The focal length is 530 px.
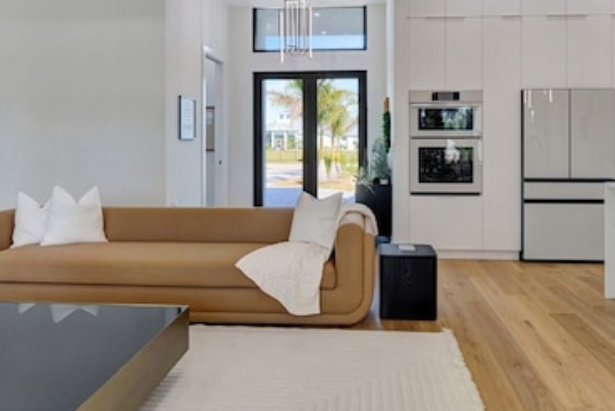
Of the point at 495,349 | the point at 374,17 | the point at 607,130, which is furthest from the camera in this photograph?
the point at 374,17

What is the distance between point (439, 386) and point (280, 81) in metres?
6.38

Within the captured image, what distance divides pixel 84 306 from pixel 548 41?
4.75 metres

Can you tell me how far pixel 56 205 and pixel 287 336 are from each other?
1963 mm

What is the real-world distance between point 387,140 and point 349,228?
3556 mm

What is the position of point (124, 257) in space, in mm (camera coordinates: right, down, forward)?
(-1152, 314, 3506)

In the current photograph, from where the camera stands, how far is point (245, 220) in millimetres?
4018

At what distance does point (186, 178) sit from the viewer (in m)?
6.31

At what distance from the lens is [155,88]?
5592 mm

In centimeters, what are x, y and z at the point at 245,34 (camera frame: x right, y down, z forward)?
(-96, -268, 815)

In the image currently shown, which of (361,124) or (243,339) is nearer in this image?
(243,339)

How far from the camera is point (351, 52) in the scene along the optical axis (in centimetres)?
799

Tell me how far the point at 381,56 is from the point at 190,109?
10.4 ft

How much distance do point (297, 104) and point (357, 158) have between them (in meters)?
1.26

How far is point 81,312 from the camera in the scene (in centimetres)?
272

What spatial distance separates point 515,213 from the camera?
5.37 meters

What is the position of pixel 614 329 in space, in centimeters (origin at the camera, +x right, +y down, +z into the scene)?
(195, 78, 341)

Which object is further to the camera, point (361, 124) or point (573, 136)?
point (361, 124)

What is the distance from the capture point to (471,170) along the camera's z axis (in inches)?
210

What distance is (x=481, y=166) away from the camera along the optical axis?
17.5ft

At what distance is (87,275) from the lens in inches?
137

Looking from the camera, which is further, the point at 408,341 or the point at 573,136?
the point at 573,136

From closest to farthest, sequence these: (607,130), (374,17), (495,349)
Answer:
(495,349) → (607,130) → (374,17)
